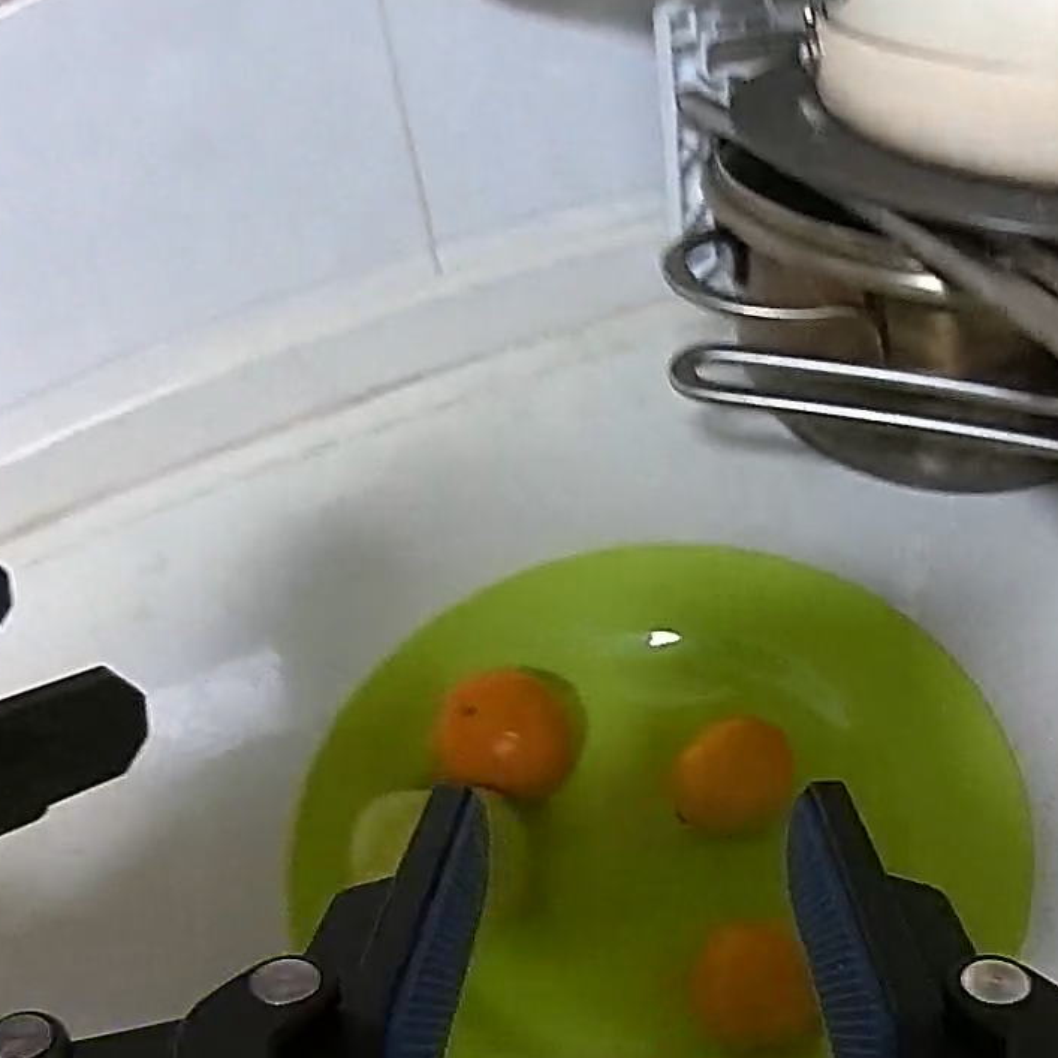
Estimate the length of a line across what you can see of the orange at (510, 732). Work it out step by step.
Actual size ≈ 4.3 cm
Opposite edges: (439, 712), (577, 751)
Size in the image = √((577 - 439)² + (751 - 712)²) = 143 px
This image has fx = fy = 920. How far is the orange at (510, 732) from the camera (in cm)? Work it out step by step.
Distance from the camera = focal length · actual size / size in the image = 920 · 4.3 / 143 = 27.7 cm
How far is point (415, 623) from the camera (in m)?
0.344
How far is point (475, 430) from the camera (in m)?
0.425
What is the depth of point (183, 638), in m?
0.348
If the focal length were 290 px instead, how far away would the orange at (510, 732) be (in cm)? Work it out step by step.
Distance from the camera = focal length · actual size / size in the image = 290 · 4.3 / 143 = 8.7 cm
